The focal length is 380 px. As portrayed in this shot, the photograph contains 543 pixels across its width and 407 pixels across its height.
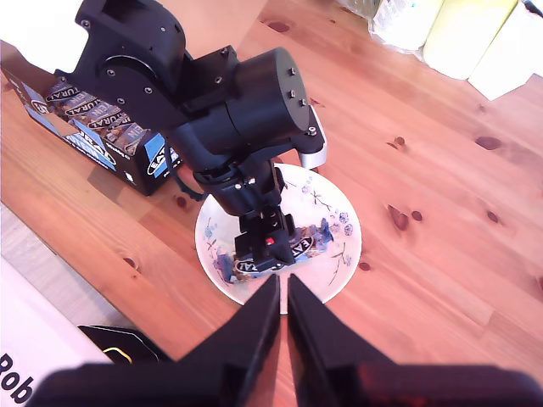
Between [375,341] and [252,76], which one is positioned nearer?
[252,76]

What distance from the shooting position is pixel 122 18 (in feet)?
0.740

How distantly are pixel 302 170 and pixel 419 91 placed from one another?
0.288 m

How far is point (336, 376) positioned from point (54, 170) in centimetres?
53.8

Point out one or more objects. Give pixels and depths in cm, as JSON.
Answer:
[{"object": "snackbars", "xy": [301, 248], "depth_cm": 43.9}, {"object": "plate", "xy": [344, 253], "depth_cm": 45.7}]

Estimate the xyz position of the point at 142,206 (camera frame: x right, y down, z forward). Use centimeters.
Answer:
(-17.1, 0.1, 48.9)

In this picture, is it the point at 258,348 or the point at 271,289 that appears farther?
the point at 271,289

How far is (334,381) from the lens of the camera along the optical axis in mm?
66

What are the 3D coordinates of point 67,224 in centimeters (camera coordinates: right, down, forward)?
(-25.4, 2.2, 46.8)

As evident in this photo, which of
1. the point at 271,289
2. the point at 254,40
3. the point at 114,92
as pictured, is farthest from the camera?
the point at 254,40

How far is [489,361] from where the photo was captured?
1.397ft

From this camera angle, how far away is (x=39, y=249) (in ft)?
4.042

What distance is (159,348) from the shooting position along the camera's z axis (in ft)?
1.334

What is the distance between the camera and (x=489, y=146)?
59.4 cm

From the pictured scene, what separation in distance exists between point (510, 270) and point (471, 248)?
52 millimetres

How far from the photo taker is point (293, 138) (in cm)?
30.7

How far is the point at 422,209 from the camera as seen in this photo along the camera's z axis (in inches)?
20.57

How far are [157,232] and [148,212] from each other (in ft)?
0.105
